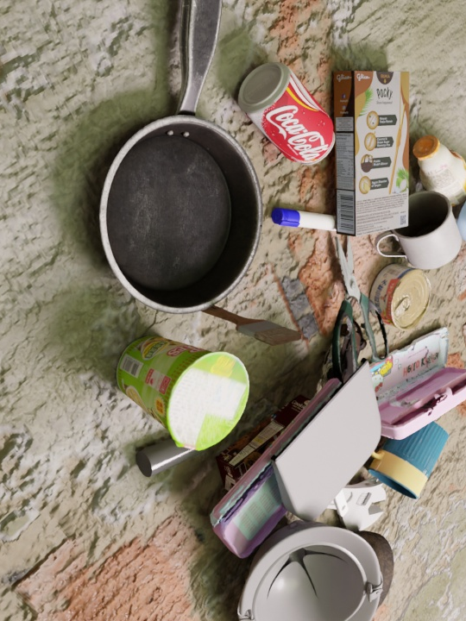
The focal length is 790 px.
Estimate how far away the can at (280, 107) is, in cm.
82.4
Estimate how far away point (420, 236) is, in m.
1.009
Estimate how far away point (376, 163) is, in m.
0.929
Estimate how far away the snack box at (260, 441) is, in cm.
97.4
